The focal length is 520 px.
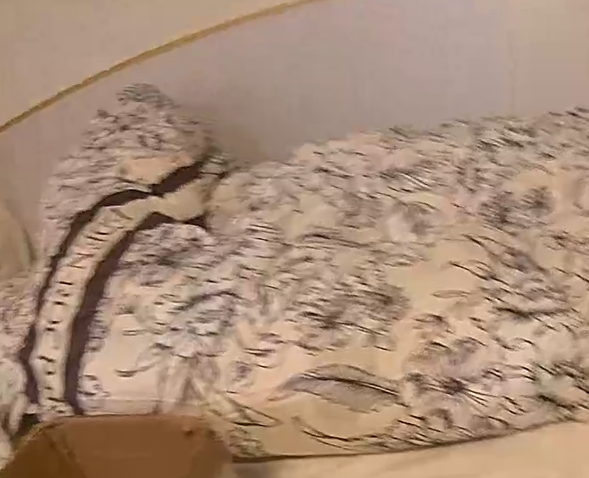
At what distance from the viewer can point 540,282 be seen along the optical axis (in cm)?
50.8

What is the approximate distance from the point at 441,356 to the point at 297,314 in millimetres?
157

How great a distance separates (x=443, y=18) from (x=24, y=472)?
3.614 feet

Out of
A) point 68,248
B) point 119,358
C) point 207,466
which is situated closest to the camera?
point 207,466

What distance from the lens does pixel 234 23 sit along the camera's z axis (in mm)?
1225

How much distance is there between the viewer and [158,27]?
130.4 centimetres

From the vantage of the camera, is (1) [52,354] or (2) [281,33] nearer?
(1) [52,354]

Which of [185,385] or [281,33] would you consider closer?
[185,385]

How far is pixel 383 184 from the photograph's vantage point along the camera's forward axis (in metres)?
0.712

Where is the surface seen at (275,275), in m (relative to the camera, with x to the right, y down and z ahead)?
(-0.022, 0.041, 0.597)

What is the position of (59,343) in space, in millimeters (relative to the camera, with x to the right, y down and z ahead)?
(-308, 119, 622)

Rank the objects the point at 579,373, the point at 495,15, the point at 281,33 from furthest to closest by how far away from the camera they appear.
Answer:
the point at 281,33 > the point at 495,15 > the point at 579,373

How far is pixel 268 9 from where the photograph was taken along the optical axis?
118.4cm

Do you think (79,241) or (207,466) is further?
(79,241)

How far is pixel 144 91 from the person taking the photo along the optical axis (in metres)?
1.128

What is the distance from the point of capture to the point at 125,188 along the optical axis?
83.3 centimetres

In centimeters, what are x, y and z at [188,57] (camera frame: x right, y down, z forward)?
(-28.4, -48.1, 130.0)

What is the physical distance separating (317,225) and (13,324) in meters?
0.468

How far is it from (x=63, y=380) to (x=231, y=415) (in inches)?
9.66

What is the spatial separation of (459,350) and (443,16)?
0.839 metres

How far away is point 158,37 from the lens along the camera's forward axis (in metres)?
1.314

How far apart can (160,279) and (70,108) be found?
1.122 meters

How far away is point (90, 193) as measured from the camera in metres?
0.837
